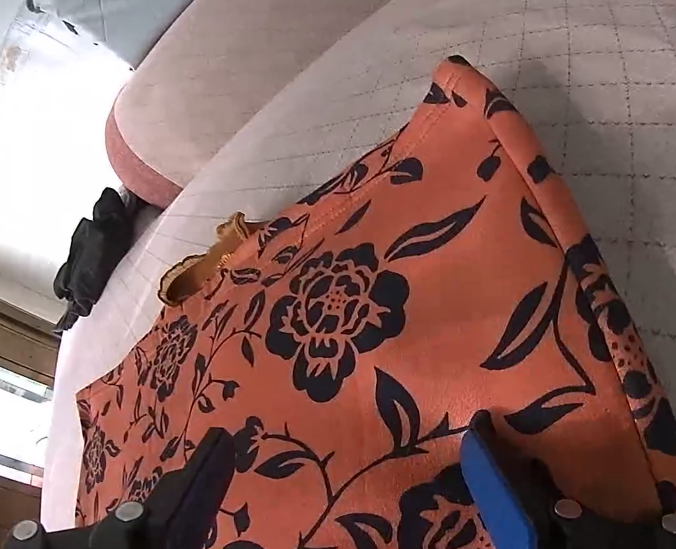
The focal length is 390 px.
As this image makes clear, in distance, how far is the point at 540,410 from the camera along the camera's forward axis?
97mm

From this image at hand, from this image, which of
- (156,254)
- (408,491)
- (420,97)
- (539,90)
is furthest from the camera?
(156,254)

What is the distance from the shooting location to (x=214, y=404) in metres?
0.208

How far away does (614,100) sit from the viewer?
15.3cm

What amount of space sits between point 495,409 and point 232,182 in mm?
418

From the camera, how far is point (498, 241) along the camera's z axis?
139mm

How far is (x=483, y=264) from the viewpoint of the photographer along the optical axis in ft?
0.456

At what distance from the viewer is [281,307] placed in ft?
0.697

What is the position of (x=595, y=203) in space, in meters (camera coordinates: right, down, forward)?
(0.111, -0.034, 0.141)

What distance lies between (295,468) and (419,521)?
0.062 m

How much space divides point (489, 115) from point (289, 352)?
0.493 ft

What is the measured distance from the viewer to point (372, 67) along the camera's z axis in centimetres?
35.6

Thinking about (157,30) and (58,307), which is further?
(58,307)

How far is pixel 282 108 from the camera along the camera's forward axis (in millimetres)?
481

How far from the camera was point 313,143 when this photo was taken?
35.0 cm

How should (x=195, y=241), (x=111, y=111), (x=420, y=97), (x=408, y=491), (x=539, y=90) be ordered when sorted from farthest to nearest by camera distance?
(x=111, y=111) > (x=195, y=241) > (x=420, y=97) > (x=539, y=90) > (x=408, y=491)

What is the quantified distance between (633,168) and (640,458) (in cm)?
12.7

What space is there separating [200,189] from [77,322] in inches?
20.54

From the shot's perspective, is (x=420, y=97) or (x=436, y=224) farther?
(x=420, y=97)

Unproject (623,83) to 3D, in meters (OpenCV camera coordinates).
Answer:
(0.154, -0.111, 0.153)

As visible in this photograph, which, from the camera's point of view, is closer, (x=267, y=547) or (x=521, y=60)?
(x=267, y=547)

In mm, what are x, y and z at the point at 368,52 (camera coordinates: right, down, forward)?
(33, -250, 386)
